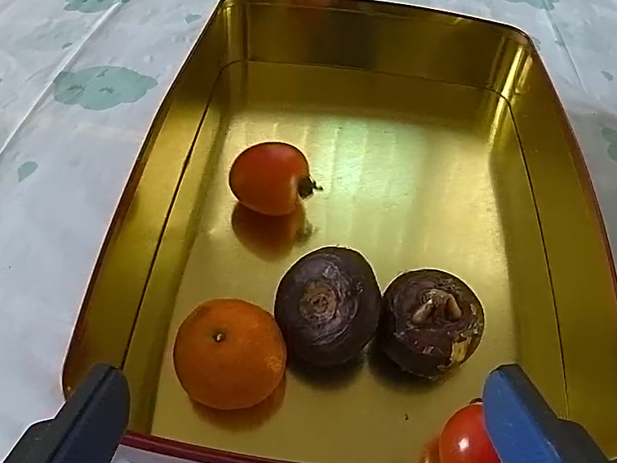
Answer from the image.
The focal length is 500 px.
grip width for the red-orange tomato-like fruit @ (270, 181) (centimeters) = 3
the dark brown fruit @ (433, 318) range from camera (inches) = 7
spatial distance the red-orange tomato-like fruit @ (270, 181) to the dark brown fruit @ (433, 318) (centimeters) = 8
